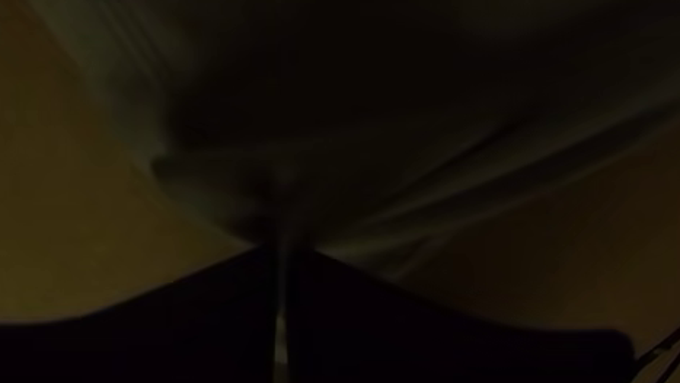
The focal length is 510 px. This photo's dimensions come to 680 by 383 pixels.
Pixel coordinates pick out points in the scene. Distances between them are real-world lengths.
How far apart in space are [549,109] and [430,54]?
0.035 meters

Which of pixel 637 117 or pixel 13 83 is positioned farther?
pixel 637 117

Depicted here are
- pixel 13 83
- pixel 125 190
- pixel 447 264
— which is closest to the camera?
pixel 13 83

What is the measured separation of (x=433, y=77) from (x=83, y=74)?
0.075m

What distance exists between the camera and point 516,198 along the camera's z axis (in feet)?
0.422

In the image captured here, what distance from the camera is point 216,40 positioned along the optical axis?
0.310 feet

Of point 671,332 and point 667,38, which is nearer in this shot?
point 667,38

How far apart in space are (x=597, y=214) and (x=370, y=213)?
0.094m

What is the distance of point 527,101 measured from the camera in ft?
0.362

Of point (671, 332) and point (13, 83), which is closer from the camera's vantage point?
point (13, 83)

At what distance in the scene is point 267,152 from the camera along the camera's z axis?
103 millimetres

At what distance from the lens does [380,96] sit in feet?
0.336

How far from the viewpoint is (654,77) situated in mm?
114

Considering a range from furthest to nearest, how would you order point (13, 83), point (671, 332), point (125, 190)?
point (671, 332), point (125, 190), point (13, 83)

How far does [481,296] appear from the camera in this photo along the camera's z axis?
15.1cm

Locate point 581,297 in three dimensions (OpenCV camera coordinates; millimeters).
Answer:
(98, 45, 185)

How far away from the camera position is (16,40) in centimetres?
8.8

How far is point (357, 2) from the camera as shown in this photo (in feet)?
0.301

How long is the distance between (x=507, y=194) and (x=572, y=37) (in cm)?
4.3

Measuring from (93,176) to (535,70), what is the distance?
4.21 inches

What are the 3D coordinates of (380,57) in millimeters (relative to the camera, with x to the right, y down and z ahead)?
(8, -27, 99)

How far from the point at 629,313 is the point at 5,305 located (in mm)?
252

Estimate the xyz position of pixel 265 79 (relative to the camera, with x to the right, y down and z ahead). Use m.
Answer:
(-0.014, -0.022, 0.096)
